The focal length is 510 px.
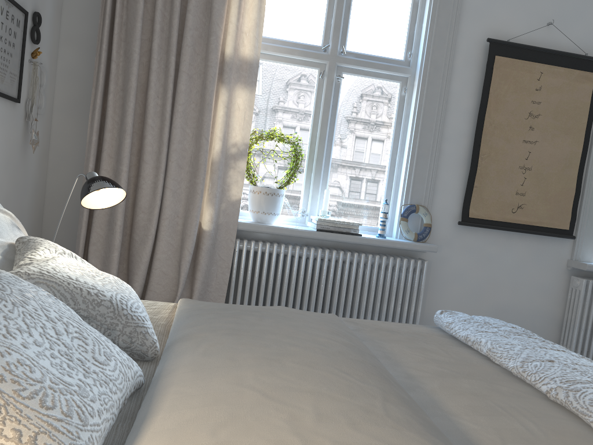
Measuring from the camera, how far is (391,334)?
1638mm

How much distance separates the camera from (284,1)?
10.1 feet

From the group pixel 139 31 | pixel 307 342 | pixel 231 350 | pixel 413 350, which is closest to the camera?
pixel 231 350

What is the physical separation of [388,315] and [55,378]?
258 cm

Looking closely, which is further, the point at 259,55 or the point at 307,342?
the point at 259,55

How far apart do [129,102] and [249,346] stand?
75.6 inches

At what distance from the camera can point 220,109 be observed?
2.72 metres

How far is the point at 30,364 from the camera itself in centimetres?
67

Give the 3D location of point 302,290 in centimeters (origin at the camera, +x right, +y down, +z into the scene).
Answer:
(3, 36, 313)

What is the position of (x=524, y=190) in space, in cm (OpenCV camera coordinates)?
(143, -26, 321)

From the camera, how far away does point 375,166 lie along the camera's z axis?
3.24 metres

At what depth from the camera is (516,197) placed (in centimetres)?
321

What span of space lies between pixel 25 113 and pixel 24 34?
14.5 inches

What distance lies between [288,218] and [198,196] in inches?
26.6

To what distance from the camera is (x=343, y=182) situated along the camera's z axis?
10.6ft

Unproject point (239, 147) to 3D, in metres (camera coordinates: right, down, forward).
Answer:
(-0.31, -0.46, 2.79)

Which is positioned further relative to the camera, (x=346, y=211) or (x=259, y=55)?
(x=346, y=211)

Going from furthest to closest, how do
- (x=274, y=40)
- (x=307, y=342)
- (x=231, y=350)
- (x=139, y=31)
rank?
(x=274, y=40)
(x=139, y=31)
(x=307, y=342)
(x=231, y=350)

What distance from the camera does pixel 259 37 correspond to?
274 cm

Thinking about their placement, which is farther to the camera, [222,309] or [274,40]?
[274,40]

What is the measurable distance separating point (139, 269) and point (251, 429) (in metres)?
2.07

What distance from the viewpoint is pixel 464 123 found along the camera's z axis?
3.16m

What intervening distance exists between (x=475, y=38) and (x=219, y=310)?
252 centimetres
